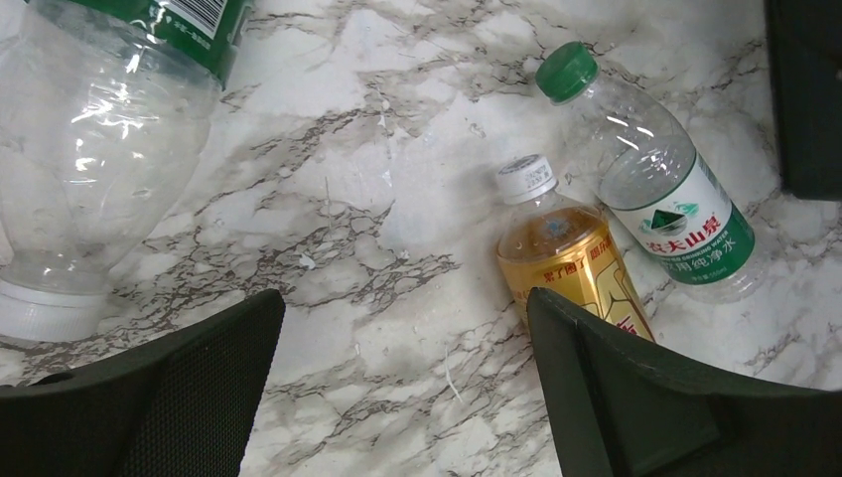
With the picture turned half a revolution, where would the bottle at (658, 189) lie relative to the gripper, left or right?
A) left
B) right
Answer:
A
If the screen darkens row by row starting at the top, which of the green cap at (568, 70) or the label at (691, 229) goes dark first?
A) the green cap
B) the label
Answer:
A
Sweeping left in the camera image, does the gripper travel away from or toward the green cap at (568, 70)?
A) toward
B) away from
Answer:
B
Were the bottle at (658, 189) moved across to the gripper's other side, would it appear right of the gripper in the image?
A) no
B) yes
Answer:
A
Looking through the wrist camera, on which side of the gripper would you find the label at (691, 229): left or right?
A) left
B) right
Answer:
B
Turning the picture 90 degrees anticlockwise into portrait, which half would hold the label at (691, 229), the top or bottom?
A) bottom
B) top
Answer:
B
